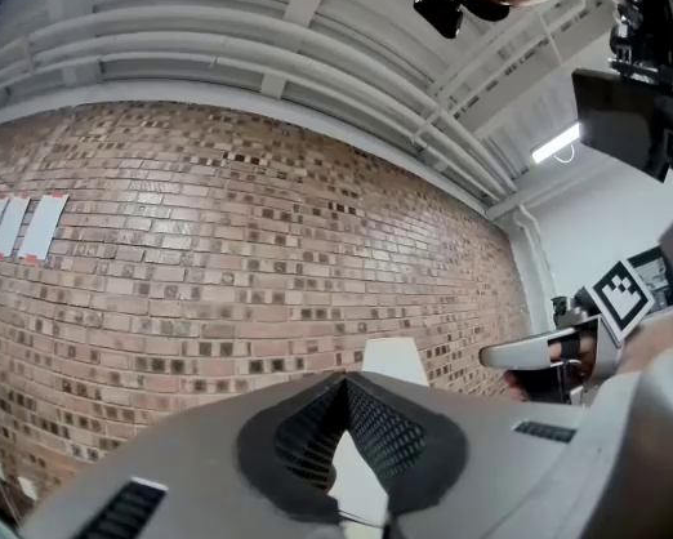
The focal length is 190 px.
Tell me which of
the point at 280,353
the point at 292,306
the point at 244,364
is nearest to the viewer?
the point at 244,364

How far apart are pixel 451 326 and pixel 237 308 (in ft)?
3.872

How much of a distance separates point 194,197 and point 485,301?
2.044 m

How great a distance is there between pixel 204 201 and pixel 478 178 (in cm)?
239.7

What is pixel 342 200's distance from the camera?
991mm

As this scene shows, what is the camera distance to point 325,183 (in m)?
0.975

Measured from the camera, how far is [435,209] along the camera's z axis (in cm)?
142.6

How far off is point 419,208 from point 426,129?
603 mm

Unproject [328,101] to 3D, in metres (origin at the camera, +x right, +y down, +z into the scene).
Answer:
(-0.063, -1.376, 1.299)

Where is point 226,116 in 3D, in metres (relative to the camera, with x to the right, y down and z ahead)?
(-0.602, -0.853, 0.825)

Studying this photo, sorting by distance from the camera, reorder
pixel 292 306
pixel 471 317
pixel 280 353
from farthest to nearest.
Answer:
pixel 471 317, pixel 292 306, pixel 280 353

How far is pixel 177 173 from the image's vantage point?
0.632m

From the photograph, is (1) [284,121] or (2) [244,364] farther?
(1) [284,121]

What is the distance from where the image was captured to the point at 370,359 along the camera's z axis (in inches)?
20.55

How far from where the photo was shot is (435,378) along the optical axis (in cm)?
89.7

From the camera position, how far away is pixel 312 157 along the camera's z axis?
99.9 cm

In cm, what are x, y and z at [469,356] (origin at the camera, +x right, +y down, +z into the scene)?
(90.1, 58.0, 108.7)

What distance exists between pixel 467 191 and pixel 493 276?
108.8 cm

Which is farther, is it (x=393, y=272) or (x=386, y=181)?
(x=386, y=181)

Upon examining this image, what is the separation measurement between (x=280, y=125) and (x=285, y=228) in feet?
2.346

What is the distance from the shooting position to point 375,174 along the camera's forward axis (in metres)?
1.207

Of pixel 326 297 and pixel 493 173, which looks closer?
pixel 326 297

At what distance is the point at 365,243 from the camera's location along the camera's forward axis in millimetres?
967
